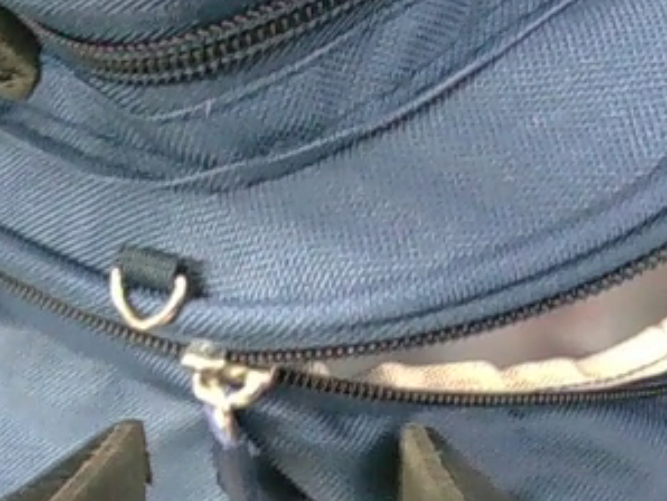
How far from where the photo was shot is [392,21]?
117 millimetres

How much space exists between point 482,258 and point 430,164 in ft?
0.047

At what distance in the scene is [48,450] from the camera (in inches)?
7.04

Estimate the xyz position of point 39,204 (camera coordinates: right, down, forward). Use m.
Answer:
(-0.047, -0.007, 0.139)

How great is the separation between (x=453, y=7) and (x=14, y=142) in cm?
7.5

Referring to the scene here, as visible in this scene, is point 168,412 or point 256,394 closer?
point 256,394

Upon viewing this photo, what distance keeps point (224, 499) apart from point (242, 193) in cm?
6.3

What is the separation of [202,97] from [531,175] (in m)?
0.044

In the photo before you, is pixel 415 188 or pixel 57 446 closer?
pixel 415 188

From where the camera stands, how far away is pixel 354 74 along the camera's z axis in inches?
4.63

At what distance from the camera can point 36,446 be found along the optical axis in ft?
0.592

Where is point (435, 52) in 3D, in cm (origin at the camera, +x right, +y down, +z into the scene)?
(1.3, -2.6, 11.9)

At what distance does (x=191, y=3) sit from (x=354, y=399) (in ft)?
0.213

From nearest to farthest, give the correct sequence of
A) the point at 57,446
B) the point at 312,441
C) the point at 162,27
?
the point at 162,27 < the point at 312,441 < the point at 57,446

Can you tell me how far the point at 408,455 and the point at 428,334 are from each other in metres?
0.024

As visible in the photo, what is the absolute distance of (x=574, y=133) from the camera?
115mm

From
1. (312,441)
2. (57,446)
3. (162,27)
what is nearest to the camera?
(162,27)

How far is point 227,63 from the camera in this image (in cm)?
11.7

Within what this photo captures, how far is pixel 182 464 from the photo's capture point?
0.161 m

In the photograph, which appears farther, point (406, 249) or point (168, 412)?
point (168, 412)

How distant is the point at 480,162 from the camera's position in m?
0.117

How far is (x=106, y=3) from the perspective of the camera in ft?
0.366

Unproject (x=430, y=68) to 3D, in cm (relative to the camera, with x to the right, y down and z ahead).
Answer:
(1.3, -2.4, 11.9)
